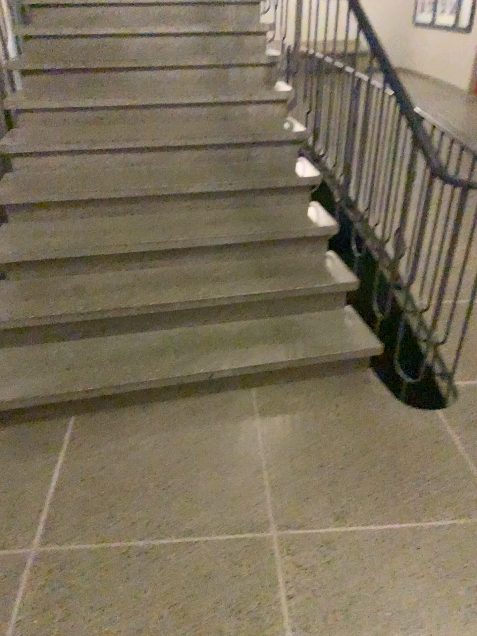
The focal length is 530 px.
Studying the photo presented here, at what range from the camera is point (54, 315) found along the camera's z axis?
88.2 inches

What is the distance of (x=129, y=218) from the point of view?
101 inches

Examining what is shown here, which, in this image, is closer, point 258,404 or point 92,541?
point 92,541

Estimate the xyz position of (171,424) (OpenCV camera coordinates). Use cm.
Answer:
(-26, 44, 205)

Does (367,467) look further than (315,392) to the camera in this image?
No

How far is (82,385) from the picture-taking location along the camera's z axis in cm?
208

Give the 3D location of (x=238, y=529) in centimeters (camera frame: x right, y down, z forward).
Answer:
(0, 68, 164)

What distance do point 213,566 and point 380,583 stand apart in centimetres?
47

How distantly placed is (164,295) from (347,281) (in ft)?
2.79

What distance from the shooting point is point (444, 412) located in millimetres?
2127

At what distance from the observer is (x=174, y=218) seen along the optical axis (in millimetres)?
2578

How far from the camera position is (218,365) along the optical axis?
7.03 feet

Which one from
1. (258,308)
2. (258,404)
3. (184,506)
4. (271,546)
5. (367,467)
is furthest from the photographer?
(258,308)

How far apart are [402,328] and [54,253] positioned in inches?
62.4

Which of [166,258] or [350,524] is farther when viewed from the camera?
[166,258]

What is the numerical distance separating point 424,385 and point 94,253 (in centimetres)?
157

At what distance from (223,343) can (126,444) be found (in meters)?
0.59

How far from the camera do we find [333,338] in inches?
91.6

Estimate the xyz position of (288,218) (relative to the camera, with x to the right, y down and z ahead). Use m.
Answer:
(0.25, -0.46, 2.63)

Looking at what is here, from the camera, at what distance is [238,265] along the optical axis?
2.48 m

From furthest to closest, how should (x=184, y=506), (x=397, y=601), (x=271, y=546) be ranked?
1. (x=184, y=506)
2. (x=271, y=546)
3. (x=397, y=601)

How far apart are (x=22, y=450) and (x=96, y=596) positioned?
682mm

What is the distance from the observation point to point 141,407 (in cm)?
213
